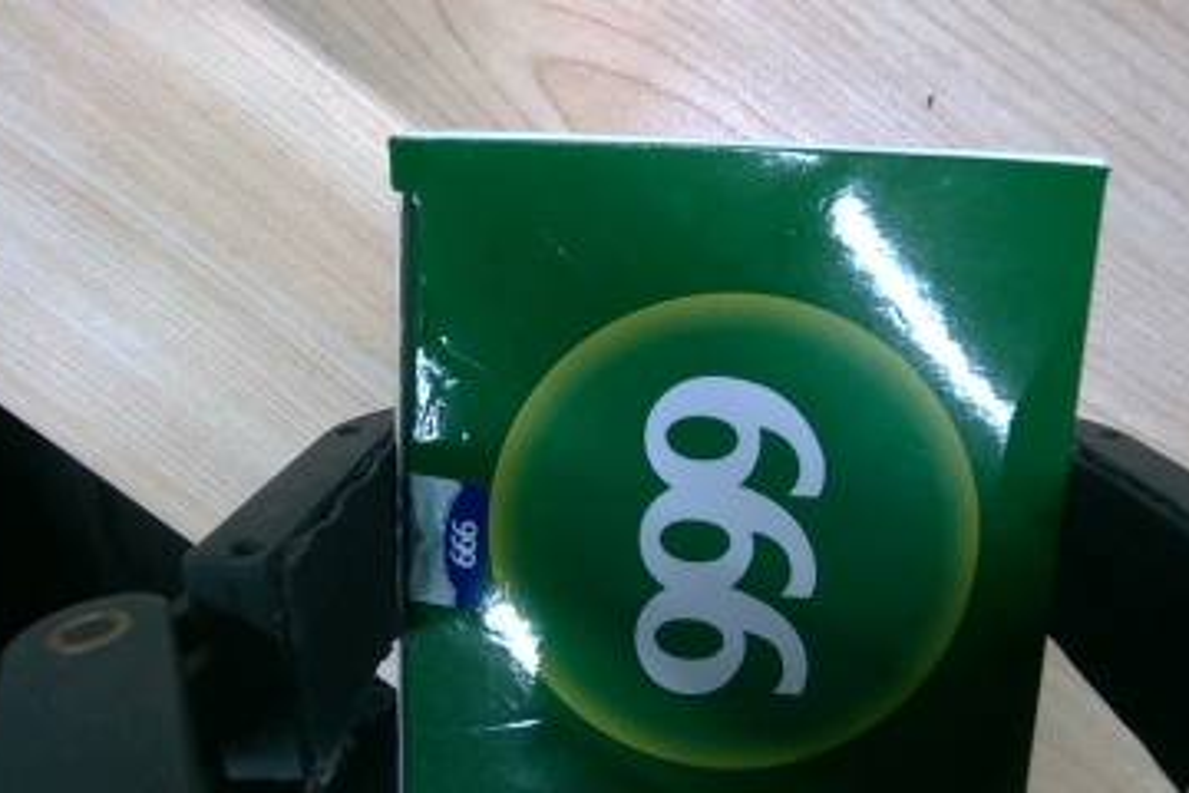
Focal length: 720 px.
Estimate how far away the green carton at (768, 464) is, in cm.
7.8
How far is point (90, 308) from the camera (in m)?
0.159
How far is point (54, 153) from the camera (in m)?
0.156
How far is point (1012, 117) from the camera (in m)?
0.143
